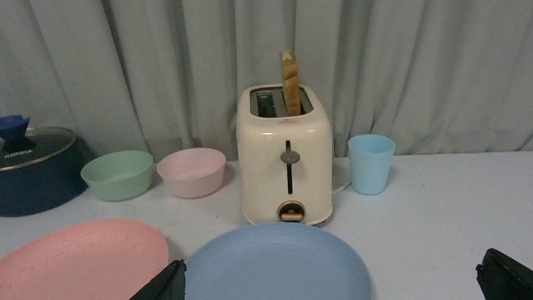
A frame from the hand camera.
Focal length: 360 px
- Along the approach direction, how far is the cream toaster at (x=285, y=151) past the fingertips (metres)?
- 0.342 m.
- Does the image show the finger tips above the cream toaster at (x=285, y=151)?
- No.
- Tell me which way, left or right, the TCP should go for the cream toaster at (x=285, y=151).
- Left.
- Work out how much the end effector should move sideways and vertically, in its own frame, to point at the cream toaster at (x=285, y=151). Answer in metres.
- Left: 0.014 m and down: 0.129 m.
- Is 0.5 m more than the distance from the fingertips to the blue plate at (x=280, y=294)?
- Yes.
